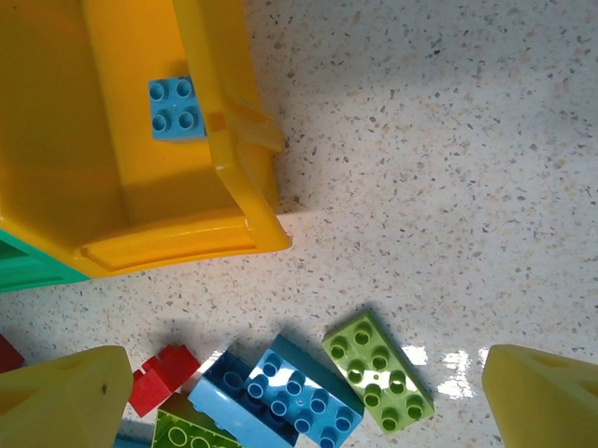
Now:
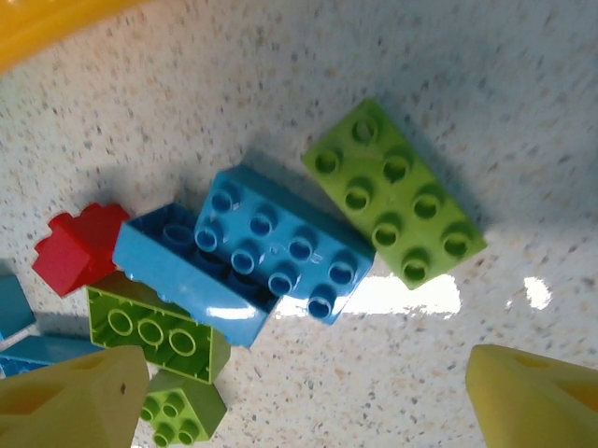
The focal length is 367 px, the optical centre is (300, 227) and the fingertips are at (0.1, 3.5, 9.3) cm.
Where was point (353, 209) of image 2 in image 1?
[352, 382]
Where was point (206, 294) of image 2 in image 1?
[253, 429]
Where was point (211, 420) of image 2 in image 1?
out of view
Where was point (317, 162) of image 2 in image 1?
[332, 351]
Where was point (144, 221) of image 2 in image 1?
[213, 372]
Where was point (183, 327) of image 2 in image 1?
[227, 445]
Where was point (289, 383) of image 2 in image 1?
out of view
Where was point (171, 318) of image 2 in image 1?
[219, 438]
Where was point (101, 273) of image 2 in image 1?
[168, 398]
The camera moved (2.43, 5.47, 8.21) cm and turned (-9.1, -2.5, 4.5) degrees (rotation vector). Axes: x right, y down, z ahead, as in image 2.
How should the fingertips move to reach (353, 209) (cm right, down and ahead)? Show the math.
Same point in image 1: (352, 382)
Lens distortion: small
Without the rotation = (352, 382) rotated by (9.1, 2.5, -4.5) degrees = (375, 313)
Parallax in y = 313 − 209 = 104 px
Pixels from centre = 313 − 227 = 86 px
Depth = (focal length × move down − pixels from centre × move ahead) ÷ parallax = (367 × 5.47 − 86 × 8.21) ÷ 104 = (2007.49 − 706.06) ÷ 104 = 1301.43 ÷ 104 = 12.5 cm
Right of the camera = (x − centre x) × depth ÷ focal length = (353 − 300) × 12.5 ÷ 367 = 1.8 cm
Down from the camera = (y − centre y) × depth ÷ focal length = (209 − 227) × 12.5 ÷ 367 = -0.6 cm
From the fingertips = (right, down, depth) − fingertips = (1.8, -0.6, 12.5) − (0.1, 3.5, 9.3) = (1.7, -4.1, 3.2) cm
Between the fingers? no
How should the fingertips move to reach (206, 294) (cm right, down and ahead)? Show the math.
Same point in image 1: (253, 429)
Lens distortion: small
Without the rotation = (253, 429) rotated by (9.1, 2.5, -4.5) degrees = (285, 360)
Parallax in x = 285 − 206 = 79 px
Pixels from centre = 285 − 300 = -15 px
Depth = (focal length × move right − pixels from centre × move ahead) ÷ parallax = (367 × 2.43 − (-15) × 8.21) ÷ 79 = (891.81 − (-123.15)) ÷ 79 = 1014.96 ÷ 79 = 12.8 cm
Right of the camera = (x − centre x) × depth ÷ focal length = (206 − 300) × 12.8 ÷ 367 = -3.3 cm
Down from the camera = (y − centre y) × depth ÷ focal length = (294 − 227) × 12.8 ÷ 367 = 2.3 cm
From the fingertips = (right, down, depth) − fingertips = (-3.3, 2.3, 12.8) − (0.1, 3.5, 9.3) = (-3.4, -1.2, 3.5) cm
Between the fingers? no
